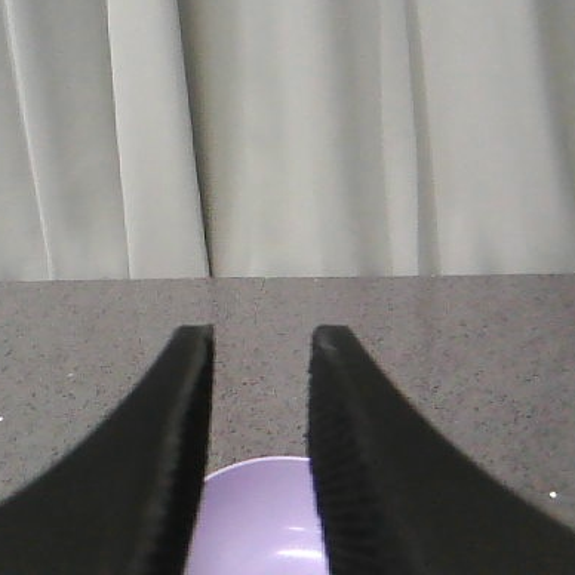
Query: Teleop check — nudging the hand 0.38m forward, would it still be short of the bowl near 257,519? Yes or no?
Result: No.
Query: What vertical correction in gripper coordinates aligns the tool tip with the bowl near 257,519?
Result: Down 0.261m.
